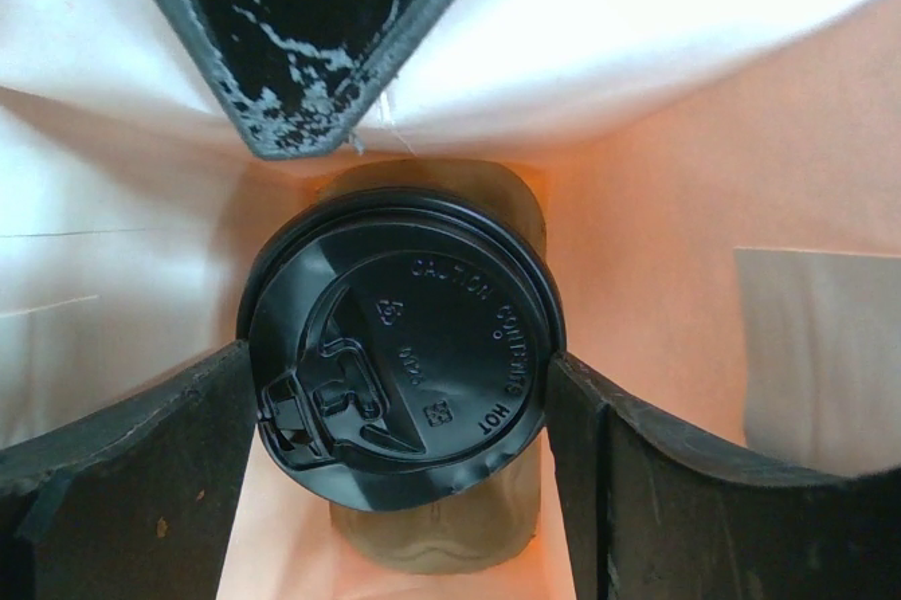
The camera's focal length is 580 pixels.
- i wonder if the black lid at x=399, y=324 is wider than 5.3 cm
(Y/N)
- Y
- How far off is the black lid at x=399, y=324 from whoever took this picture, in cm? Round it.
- Around 14 cm.
